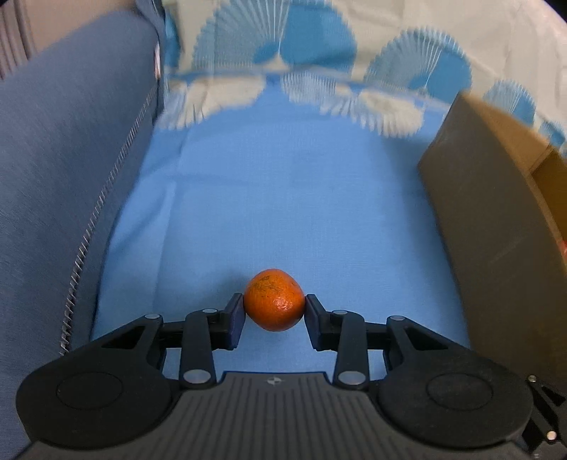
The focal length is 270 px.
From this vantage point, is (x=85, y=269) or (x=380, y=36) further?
(x=380, y=36)

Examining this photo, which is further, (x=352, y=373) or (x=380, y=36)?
(x=380, y=36)

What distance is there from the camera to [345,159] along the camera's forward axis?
0.309 metres

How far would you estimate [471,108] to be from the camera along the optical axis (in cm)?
20.4

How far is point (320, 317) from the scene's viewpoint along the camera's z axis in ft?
0.354

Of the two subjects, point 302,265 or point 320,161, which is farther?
point 320,161

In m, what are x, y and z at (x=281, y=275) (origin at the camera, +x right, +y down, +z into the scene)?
(0.003, 0.023, 0.152)

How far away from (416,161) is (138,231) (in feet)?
1.199

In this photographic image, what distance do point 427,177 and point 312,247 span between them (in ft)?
0.646

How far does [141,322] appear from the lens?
8.5cm

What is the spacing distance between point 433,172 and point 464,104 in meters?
0.102

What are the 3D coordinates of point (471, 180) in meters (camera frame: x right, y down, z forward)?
(0.208, -0.059, 0.220)

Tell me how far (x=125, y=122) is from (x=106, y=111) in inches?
1.72

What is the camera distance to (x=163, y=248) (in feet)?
0.744

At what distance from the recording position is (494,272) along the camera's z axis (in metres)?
0.185

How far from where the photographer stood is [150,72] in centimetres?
28.6

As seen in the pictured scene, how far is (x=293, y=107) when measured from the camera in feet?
1.181

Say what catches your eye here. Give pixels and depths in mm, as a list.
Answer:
- grey-blue zipped cushion (64, 177): 149 mm
- blue cloth (283, 212): 260 mm
- cardboard box (497, 230): 185 mm
